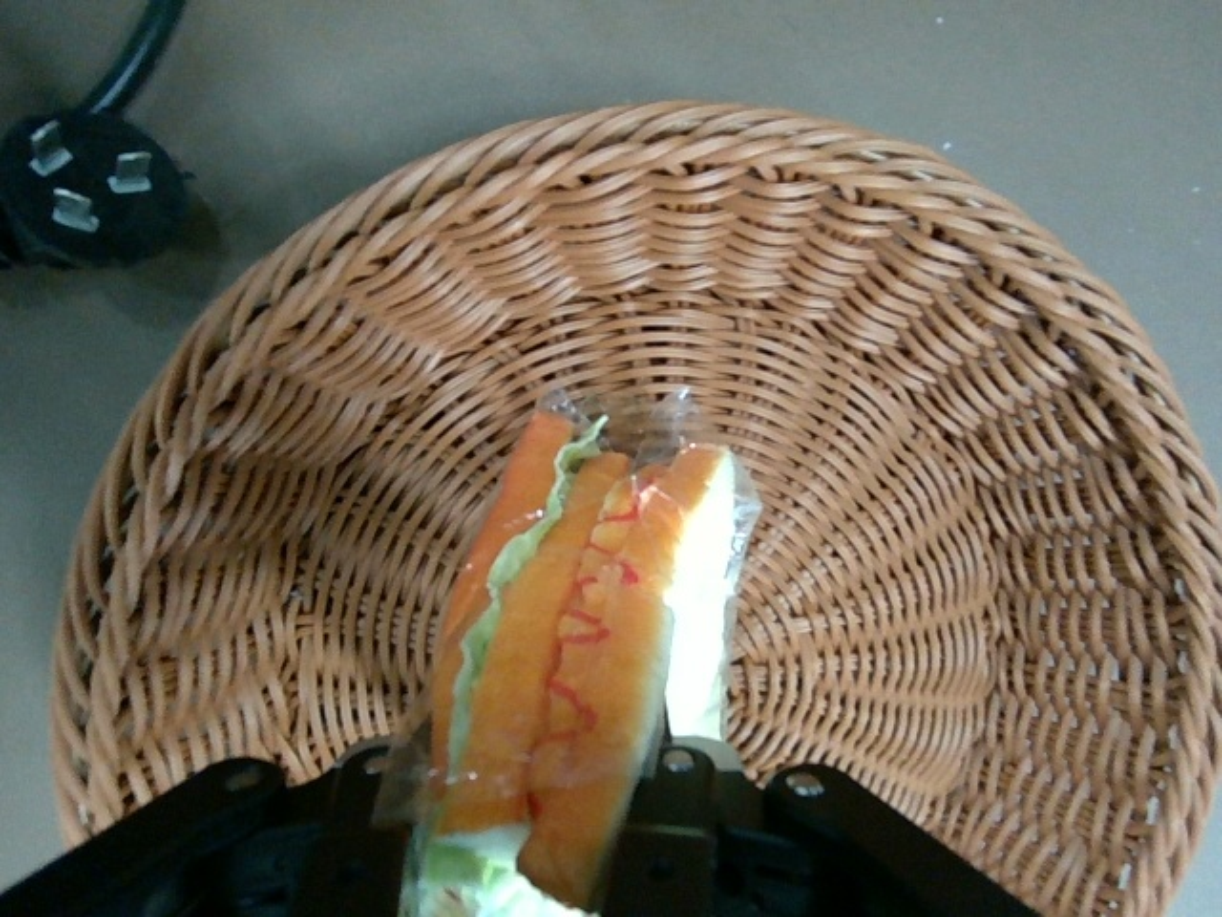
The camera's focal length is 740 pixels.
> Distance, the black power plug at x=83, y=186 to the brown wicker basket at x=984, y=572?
~267 mm
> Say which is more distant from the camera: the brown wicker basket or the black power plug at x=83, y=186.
the brown wicker basket
